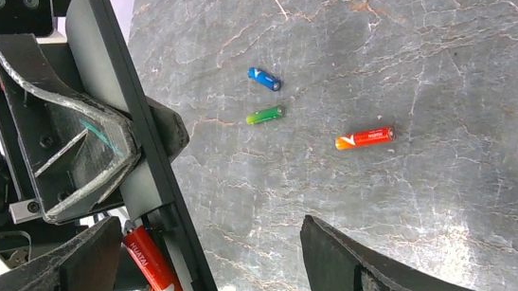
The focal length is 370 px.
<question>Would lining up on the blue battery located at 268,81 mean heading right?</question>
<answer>Yes.</answer>
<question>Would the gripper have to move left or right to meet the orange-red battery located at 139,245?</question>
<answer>Left.</answer>
